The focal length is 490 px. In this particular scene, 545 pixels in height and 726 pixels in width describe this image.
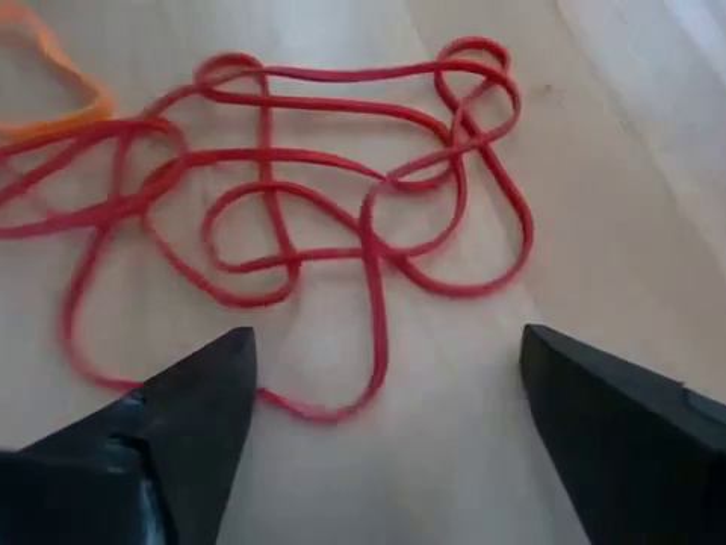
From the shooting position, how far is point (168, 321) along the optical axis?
0.388 ft

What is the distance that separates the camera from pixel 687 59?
15.8 cm

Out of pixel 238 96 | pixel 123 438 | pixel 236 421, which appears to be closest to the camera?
pixel 123 438

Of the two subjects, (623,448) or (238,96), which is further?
(238,96)

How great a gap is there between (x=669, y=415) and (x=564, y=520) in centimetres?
4.9

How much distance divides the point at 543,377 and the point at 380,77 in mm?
102

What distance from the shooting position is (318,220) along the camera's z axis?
5.17 inches

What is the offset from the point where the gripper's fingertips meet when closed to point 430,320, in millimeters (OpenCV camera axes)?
(12, -7, 11)

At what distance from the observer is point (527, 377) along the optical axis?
0.10 meters

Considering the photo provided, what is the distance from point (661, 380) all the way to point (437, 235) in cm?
6.4

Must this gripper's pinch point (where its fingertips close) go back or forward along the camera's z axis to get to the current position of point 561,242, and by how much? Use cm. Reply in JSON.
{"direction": "forward", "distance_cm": 2.0}

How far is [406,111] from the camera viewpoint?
144 millimetres

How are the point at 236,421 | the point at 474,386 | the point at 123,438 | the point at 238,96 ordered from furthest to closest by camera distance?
the point at 238,96, the point at 474,386, the point at 236,421, the point at 123,438

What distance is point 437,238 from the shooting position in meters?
0.13

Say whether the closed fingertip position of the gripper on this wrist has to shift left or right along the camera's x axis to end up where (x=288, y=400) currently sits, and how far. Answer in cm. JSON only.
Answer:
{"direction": "left", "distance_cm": 2.1}

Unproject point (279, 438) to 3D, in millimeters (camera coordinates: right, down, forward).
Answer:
(-19, 37, 108)

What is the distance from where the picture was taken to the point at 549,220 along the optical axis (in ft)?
0.43

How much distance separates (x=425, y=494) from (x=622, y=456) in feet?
0.14

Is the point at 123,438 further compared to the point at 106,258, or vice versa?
the point at 106,258

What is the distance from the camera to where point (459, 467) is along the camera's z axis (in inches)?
4.23

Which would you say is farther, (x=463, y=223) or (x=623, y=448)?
(x=463, y=223)

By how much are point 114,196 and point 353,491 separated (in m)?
0.10

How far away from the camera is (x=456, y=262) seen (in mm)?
127

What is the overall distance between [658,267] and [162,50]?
160 mm

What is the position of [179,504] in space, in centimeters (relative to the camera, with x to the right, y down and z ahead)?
(-2.6, 3.3, 6.8)

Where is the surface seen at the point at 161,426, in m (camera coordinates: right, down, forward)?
(-0.027, 0.020, 0.063)

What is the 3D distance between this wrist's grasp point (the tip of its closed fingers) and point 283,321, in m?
0.03
